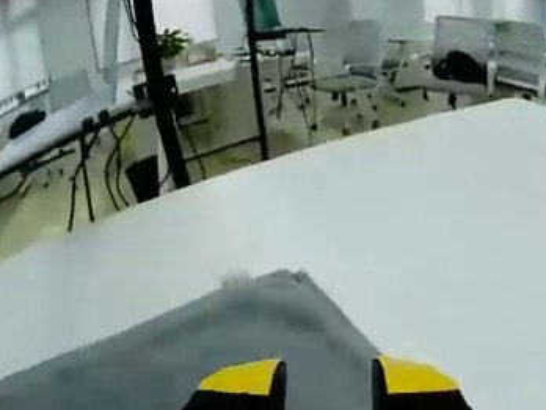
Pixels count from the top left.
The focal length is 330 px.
Prompt: Find the depth of the towel near x=113, y=396. Tell me briefly.
Response: The depth at the towel near x=113, y=396 is 0.17 m.

Prompt: Estimate the camera's range to the spot at pixel x=356, y=338. Use a full sentence.
Response: As far as I can tell, the spot at pixel x=356, y=338 is 0.19 m from the camera.

Prompt: How far back from the lens is the spot at pixel x=115, y=220? Use a full sentence.
Response: The spot at pixel x=115, y=220 lies at roughly 0.38 m from the camera.

Prompt: Estimate how far from the lens the spot at pixel x=229, y=164 is. Use a full sentence.
Response: The distance from the camera to the spot at pixel x=229, y=164 is 2.59 m.

Prompt: Where along the depth axis is the spot at pixel x=421, y=205, counting from the camera? Use a full sentence.
Response: The distance between the lens and the spot at pixel x=421, y=205 is 0.31 m.

